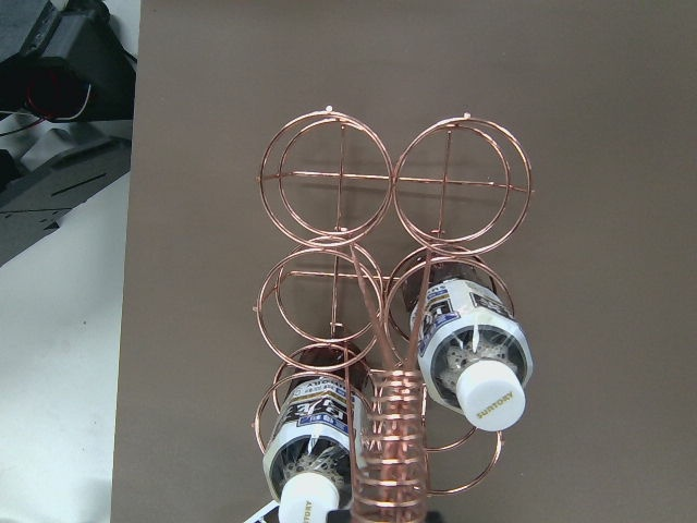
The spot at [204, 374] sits 48.2 centimeters from the camera.
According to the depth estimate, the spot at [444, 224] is 45.9 centimeters from the camera.
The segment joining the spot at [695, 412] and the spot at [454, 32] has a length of 41.6 centimeters.
